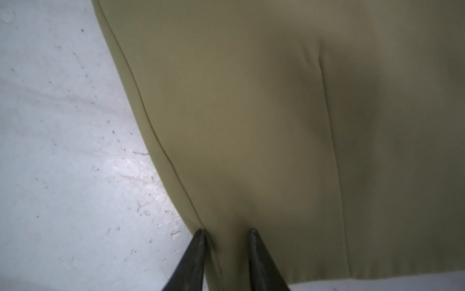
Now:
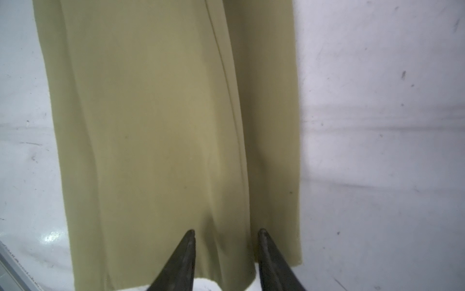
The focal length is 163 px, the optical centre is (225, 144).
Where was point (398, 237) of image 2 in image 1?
out of view
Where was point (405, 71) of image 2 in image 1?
out of view
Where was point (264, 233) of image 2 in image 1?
on the gripper
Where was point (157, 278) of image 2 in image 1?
on the gripper
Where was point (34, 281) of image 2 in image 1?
out of view
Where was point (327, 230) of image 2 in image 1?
out of view
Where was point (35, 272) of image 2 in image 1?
out of view
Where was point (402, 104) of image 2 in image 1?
out of view
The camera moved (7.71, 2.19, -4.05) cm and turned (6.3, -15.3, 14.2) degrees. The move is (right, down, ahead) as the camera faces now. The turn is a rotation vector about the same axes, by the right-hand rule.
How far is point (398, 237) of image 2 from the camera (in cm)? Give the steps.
In image 1: out of view, so can't triangulate
Depth ≈ 8.9 cm
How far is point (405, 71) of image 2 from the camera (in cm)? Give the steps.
In image 1: out of view, so can't triangulate
Depth ≈ 9.1 cm
